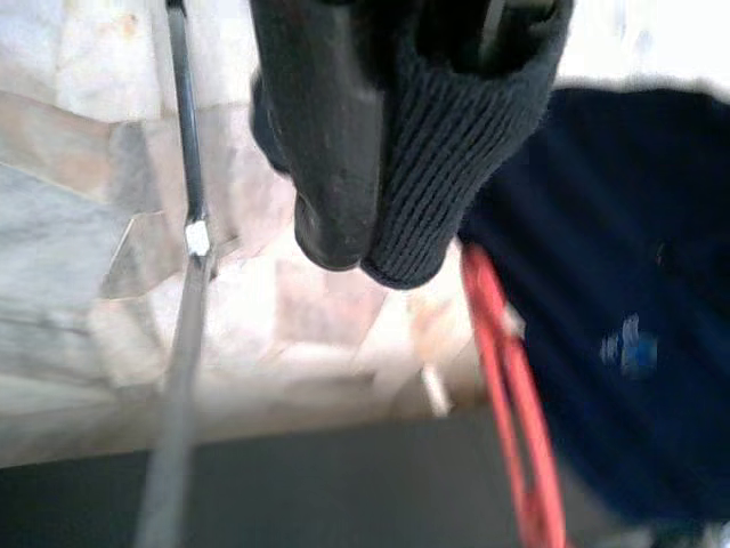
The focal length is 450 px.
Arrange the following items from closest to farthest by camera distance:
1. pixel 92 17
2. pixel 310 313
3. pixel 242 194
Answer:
pixel 92 17 < pixel 242 194 < pixel 310 313

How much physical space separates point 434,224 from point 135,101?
79.9 cm

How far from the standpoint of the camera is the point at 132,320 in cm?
98.2

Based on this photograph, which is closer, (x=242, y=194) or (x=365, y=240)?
(x=365, y=240)

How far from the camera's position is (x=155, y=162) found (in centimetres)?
78.4

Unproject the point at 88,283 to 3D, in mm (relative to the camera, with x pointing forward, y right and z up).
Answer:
(908, -559, -12)

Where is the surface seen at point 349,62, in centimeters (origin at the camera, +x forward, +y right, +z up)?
(6.6, -0.2, 3.2)

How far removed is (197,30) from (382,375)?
35.80 inches

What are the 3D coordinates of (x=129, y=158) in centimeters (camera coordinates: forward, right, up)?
(77.2, -40.4, 20.6)

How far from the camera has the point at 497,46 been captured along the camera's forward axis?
64 millimetres

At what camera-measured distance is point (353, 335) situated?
1134 millimetres

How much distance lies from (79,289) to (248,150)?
46.8cm

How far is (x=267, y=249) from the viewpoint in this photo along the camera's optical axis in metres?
0.92

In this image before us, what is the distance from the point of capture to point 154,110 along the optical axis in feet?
2.40

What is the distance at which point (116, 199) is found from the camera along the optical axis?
812mm

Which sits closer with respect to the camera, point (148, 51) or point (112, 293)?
point (148, 51)

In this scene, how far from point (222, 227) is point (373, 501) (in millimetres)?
602

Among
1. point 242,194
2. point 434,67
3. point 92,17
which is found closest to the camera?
point 434,67

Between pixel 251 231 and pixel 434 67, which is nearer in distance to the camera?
pixel 434 67

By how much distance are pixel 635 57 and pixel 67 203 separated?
104.0 cm

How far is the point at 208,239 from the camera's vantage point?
2.007 feet

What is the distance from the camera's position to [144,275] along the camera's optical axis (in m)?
0.92

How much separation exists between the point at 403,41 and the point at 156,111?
0.79 m
